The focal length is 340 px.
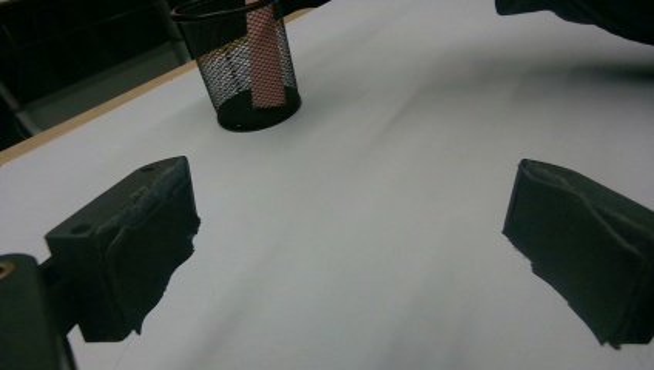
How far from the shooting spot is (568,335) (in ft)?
0.43

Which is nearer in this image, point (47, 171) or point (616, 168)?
point (616, 168)

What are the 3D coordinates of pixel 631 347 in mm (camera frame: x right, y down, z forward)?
(115, 61, 124)

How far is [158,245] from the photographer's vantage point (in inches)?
3.03

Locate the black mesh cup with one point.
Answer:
[241,70]

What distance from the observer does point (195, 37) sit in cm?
25.8

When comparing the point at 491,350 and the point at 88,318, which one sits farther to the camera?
the point at 491,350

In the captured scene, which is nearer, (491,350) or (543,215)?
(543,215)

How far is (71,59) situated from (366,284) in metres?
1.85

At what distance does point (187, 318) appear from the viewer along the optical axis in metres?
0.16

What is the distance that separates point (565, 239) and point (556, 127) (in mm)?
206

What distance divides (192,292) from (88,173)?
0.613ft

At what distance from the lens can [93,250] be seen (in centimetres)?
6.1

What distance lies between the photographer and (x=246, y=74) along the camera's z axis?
27.6cm

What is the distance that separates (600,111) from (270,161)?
0.810 ft

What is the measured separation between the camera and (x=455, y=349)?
0.435 feet

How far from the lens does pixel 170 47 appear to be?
69.82 inches

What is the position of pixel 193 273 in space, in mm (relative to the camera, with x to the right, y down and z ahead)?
(-73, 49, 184)
